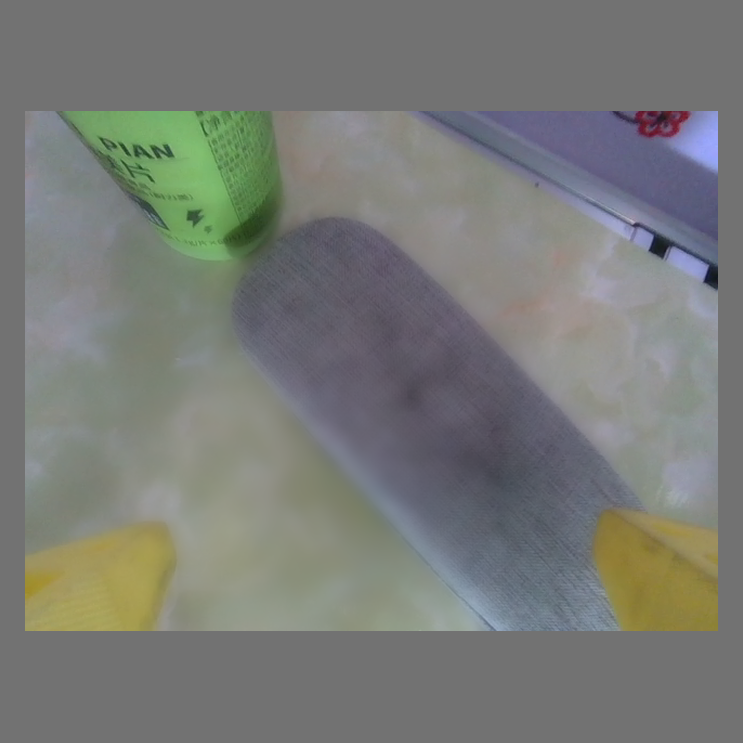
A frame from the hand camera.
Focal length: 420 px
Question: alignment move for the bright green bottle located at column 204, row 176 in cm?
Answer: 4.5 centimetres to the left, then 7.3 centimetres up

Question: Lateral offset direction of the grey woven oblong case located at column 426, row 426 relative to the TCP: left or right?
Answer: Right

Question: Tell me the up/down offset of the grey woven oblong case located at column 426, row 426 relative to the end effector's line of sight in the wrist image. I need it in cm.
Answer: 0.4 centimetres up

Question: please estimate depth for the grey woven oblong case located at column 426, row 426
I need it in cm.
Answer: ~12.7 centimetres

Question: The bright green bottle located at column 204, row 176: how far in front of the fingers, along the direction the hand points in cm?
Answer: ~4.8 centimetres

